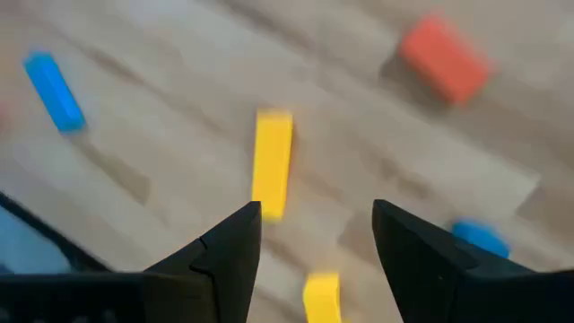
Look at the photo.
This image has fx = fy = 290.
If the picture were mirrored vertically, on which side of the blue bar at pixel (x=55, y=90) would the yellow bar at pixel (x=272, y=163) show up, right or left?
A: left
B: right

B

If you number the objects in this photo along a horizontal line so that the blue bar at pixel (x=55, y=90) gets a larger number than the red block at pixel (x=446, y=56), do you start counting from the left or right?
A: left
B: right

B

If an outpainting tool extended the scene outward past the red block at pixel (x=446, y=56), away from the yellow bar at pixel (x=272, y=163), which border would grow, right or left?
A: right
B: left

A

